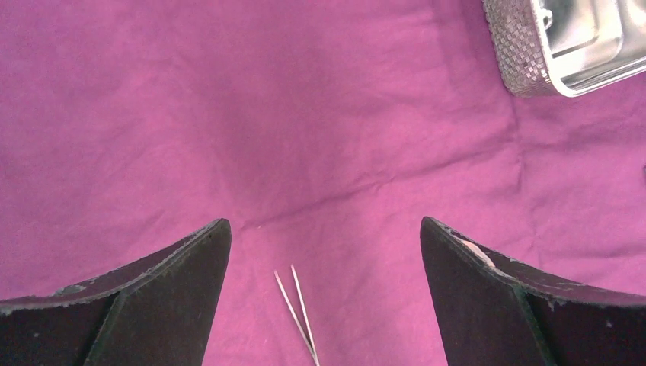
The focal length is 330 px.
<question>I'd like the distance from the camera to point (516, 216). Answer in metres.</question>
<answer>Maybe 0.37 m.</answer>
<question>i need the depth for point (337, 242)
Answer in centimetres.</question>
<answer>Around 33 cm.</answer>
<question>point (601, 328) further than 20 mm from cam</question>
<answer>Yes.</answer>
